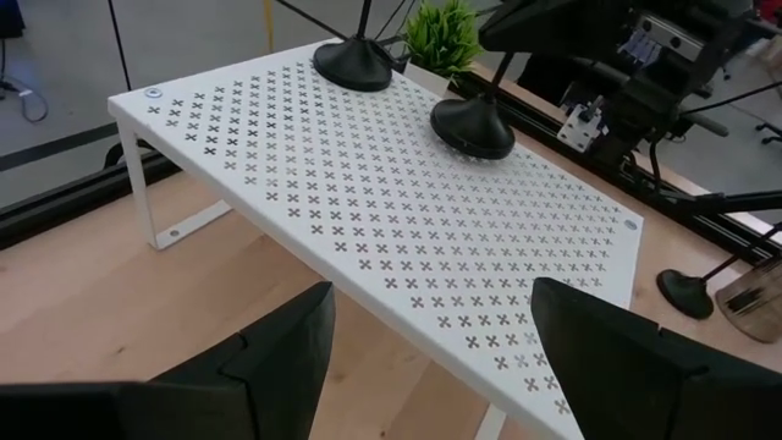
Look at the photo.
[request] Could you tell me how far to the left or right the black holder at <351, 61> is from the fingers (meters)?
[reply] Close to 0.046 meters to the left.
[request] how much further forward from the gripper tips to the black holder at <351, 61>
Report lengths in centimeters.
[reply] Around 24.9 centimeters to go.
